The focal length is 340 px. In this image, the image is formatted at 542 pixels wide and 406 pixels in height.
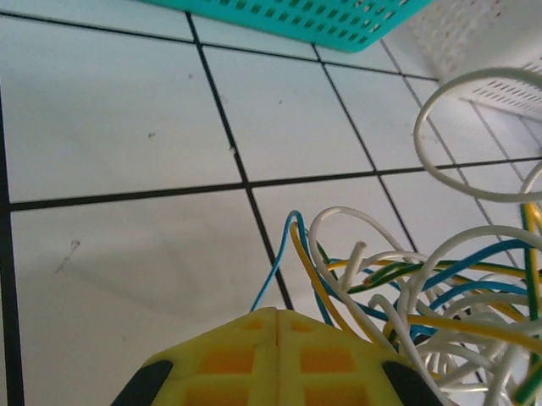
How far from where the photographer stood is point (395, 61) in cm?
31.6

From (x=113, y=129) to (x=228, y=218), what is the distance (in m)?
0.066

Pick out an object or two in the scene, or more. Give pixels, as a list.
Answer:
- thin blue wire (276, 260)
- cables (440, 288)

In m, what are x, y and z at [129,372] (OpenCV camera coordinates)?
(-0.048, 0.057, 0.113)

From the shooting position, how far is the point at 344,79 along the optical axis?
260 millimetres

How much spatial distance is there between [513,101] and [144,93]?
37.2 centimetres

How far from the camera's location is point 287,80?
0.227 metres

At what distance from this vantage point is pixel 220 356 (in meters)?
0.071

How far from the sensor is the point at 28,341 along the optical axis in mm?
105

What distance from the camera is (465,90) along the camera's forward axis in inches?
12.64

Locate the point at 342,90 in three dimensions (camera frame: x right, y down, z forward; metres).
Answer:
(0.055, -0.086, 0.251)

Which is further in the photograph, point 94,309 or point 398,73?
point 398,73

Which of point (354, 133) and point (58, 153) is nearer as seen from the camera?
point (58, 153)

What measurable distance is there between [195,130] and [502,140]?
0.330 m

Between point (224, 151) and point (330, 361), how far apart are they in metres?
0.126

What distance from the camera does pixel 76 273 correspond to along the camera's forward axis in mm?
120

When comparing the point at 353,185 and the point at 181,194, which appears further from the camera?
the point at 353,185

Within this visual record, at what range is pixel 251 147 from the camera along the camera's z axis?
7.28 inches
